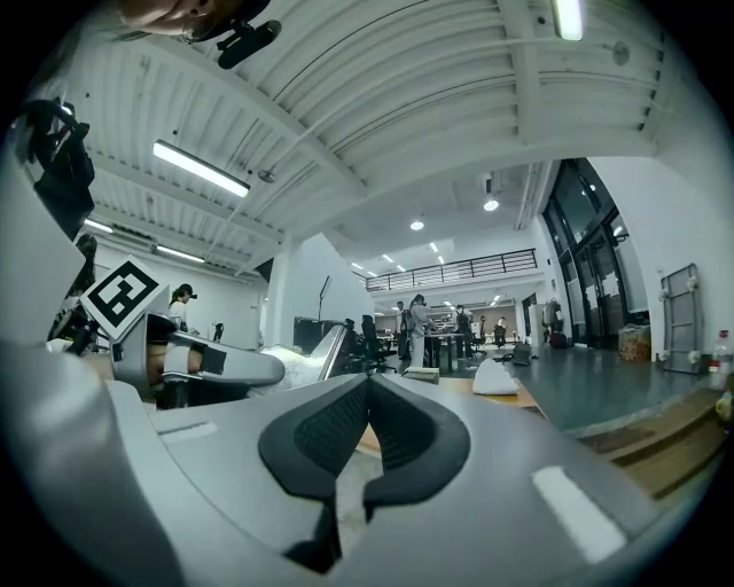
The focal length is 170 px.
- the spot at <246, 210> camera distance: 2.27 meters
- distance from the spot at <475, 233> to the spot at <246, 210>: 7.78 meters
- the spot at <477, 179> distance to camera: 4.27 meters
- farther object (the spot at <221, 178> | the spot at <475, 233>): the spot at <475, 233>
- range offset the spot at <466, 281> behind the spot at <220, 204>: 4.10 meters
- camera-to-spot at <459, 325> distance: 4.26 meters
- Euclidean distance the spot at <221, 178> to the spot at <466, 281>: 7.18 meters
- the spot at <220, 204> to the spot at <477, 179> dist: 6.39 meters
